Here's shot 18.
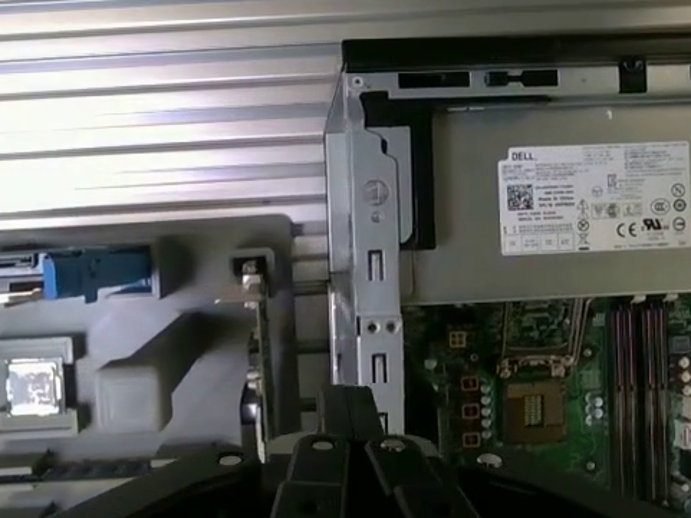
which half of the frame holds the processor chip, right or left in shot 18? left
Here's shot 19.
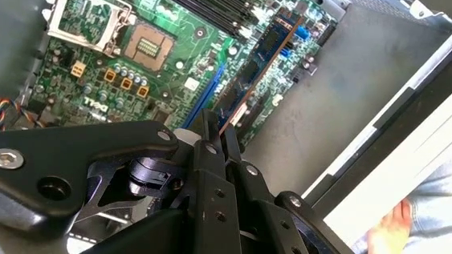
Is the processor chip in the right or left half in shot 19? left
